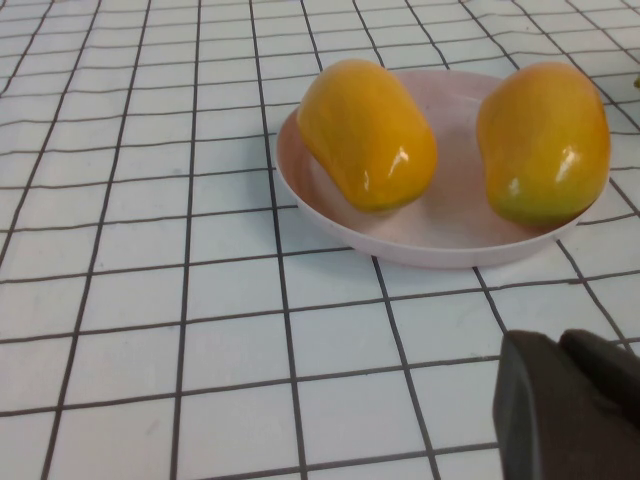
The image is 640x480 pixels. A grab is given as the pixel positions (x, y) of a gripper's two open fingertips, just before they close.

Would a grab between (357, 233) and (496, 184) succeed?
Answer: No

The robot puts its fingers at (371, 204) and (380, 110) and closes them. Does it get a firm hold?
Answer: No

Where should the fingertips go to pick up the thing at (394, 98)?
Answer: [[302, 165], [432, 125]]

